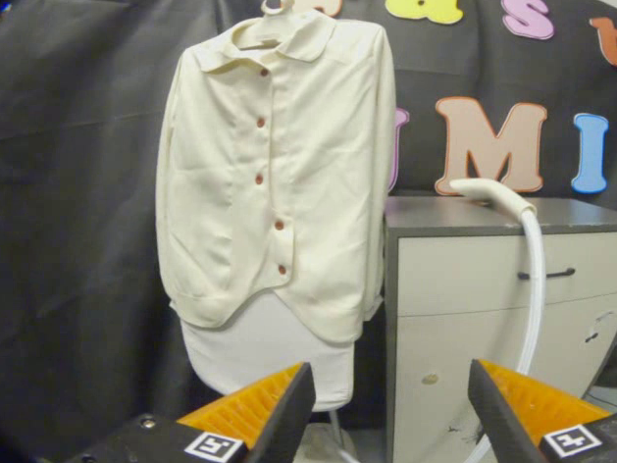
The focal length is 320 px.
Input: Not the pixel distance, the real one: how far is point 404,295 from the cream buttoned shirt at pixel 275,176 in millimeters?
Output: 277 mm
Input: What is the direct line distance between the grey-and-cream cabinet at pixel 467,332 and the white upright board at pixel 251,351 in millimeters?
Output: 364 mm
Input: camera to the white upright board at pixel 251,351 longer than camera to the grey-and-cream cabinet at pixel 467,332? Answer yes or no.
Output: yes
Input: How far away from the viewer does point 490,190 sit in millimeters?
Output: 510 mm
Input: For point 488,125 and point 242,96, whose distance to the camera is larger?
Output: point 488,125
Input: Say the depth of the cream buttoned shirt at pixel 275,176. Use millimeters.
Output: 473 mm
Input: Now find how far point 242,96 is from point 488,125. Use millimeters.
Output: 641 mm
Input: Range to point 316,138 in millimeters?
Output: 453 mm
